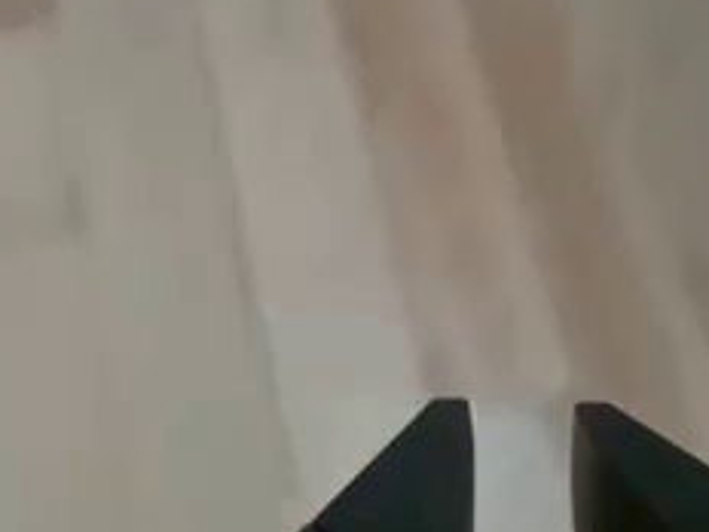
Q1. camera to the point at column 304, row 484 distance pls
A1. The estimated depth of the point at column 304, row 484 from the camera is 278 millimetres.

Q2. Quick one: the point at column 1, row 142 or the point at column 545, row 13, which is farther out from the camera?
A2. Ranking the point at column 545, row 13 and the point at column 1, row 142 by depth, the farther comes out as the point at column 545, row 13.

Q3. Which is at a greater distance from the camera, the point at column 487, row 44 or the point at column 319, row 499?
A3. Comparing the point at column 319, row 499 and the point at column 487, row 44, the more distant object is the point at column 487, row 44.

